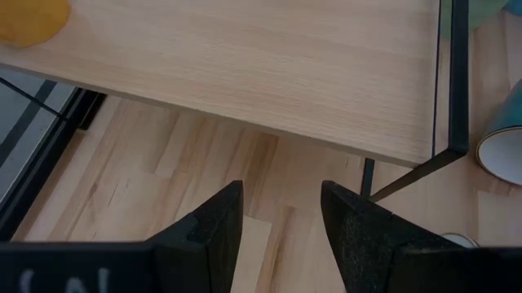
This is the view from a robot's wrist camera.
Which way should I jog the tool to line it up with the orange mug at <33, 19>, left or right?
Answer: Left
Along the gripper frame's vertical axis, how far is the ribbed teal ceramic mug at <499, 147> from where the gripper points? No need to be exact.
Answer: 5cm down
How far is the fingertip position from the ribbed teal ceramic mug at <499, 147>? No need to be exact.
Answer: 33cm
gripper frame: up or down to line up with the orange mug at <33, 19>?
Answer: Up
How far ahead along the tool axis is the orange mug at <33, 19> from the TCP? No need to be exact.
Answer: 15cm
